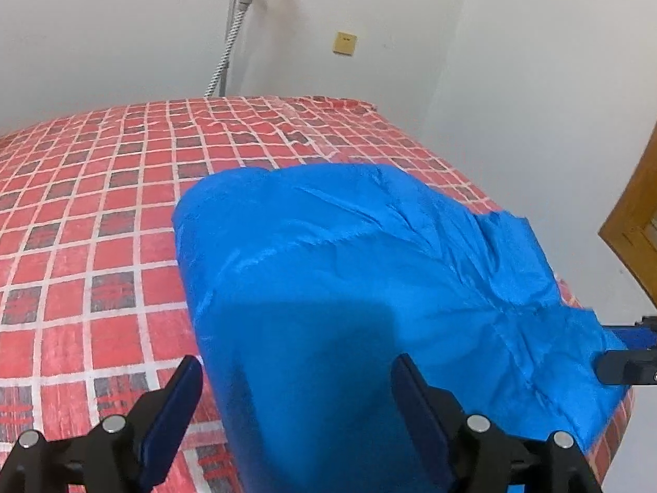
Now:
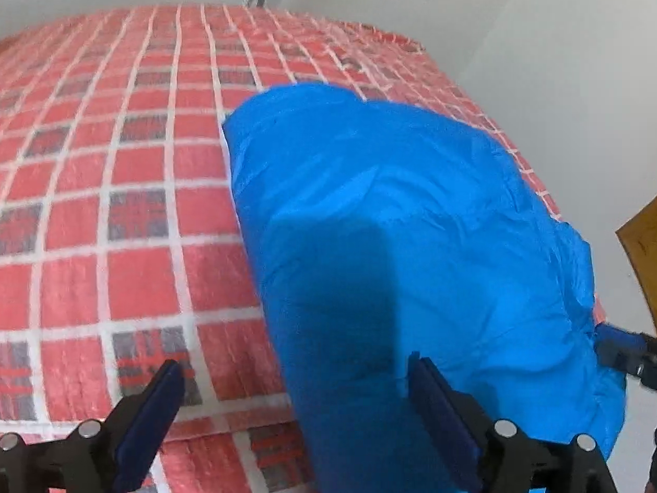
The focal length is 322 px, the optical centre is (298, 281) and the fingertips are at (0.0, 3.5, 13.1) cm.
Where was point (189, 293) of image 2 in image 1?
[151, 347]
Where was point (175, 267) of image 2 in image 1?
[140, 329]
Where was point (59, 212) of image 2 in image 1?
[54, 292]
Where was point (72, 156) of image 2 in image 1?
[62, 249]
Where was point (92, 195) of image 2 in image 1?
[78, 278]
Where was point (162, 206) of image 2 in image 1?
[131, 285]
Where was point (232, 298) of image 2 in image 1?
[183, 349]
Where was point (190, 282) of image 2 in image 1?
[152, 339]
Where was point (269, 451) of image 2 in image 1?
[214, 466]
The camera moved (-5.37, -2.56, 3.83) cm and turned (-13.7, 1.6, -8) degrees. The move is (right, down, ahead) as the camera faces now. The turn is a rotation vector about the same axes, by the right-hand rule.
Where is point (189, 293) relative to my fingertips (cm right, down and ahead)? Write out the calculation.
Match in image 1: (151, 347)
Lens distortion: too large to triangulate
Estimated depth ≈ 17.7 cm
Right of the camera ≈ -6.3 cm
Down from the camera ≈ 0.7 cm
Offset = (right, down, depth) - fingertips = (-6.3, 0.7, 17.7) - (0.0, 3.5, 13.1) = (-6.3, -2.8, 4.6) cm
Between the fingers? no
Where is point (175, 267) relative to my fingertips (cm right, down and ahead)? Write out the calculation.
Match in image 1: (140, 329)
Lens distortion: too large to triangulate
Estimated depth ≈ 18.2 cm
Right of the camera ≈ -7.4 cm
Down from the camera ≈ -0.9 cm
Offset = (right, down, depth) - fingertips = (-7.4, -0.9, 18.2) - (0.0, 3.5, 13.1) = (-7.4, -4.4, 5.1) cm
Between the fingers? no
